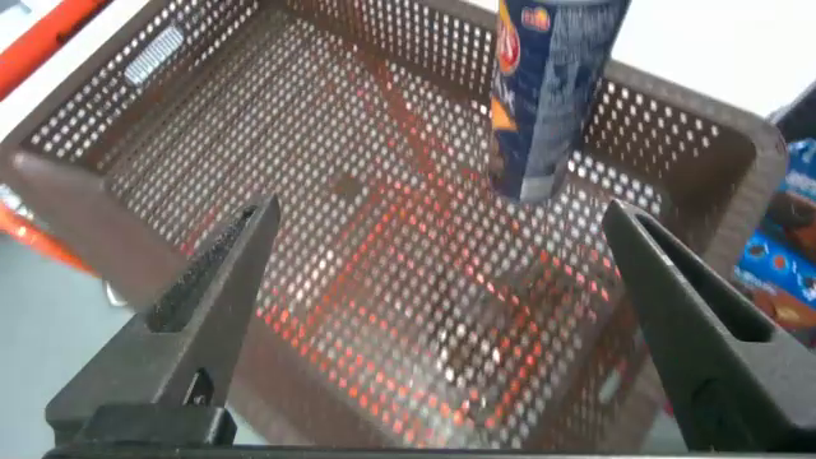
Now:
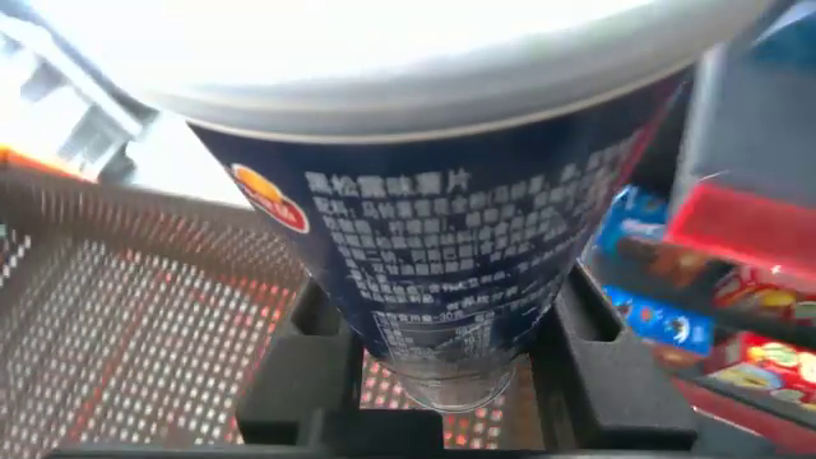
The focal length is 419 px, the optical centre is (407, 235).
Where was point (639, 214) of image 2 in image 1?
[808, 169]
